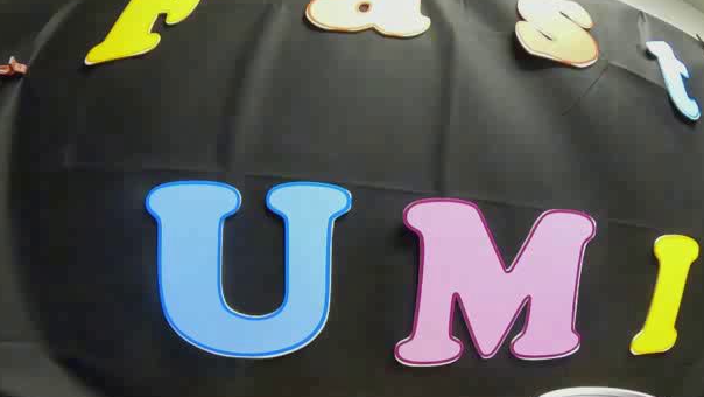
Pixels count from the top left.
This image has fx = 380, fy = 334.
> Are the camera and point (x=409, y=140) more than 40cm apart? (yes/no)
Yes.
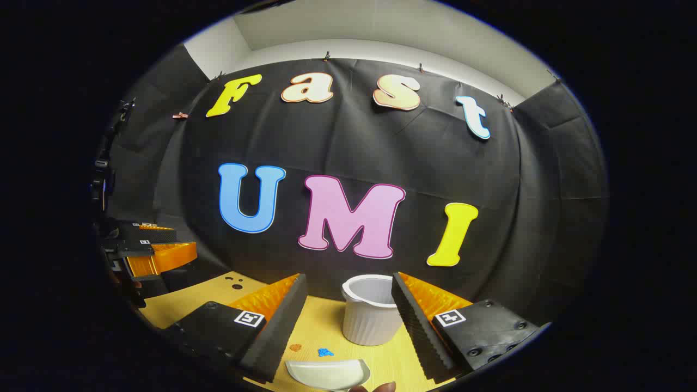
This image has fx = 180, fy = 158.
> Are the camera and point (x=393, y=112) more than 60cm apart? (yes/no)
No.
